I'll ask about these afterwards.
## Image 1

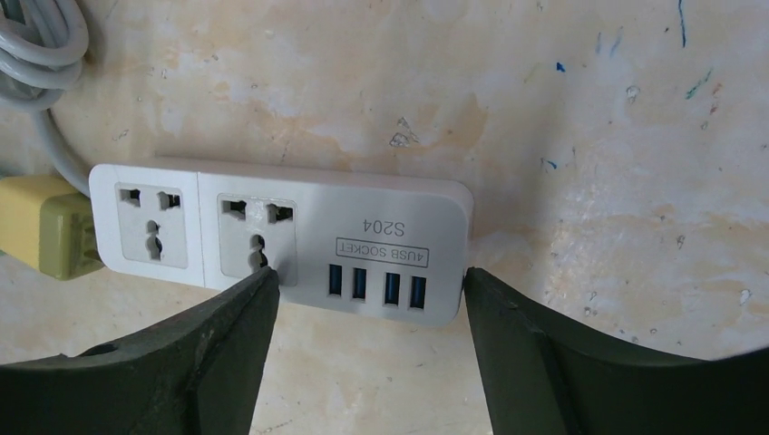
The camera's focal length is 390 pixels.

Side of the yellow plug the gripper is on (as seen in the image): right
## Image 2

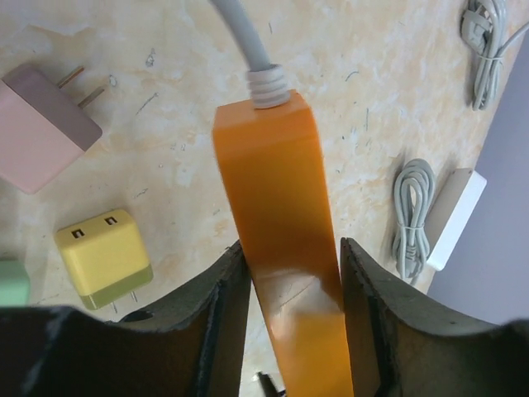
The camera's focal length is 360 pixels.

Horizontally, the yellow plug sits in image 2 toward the left.
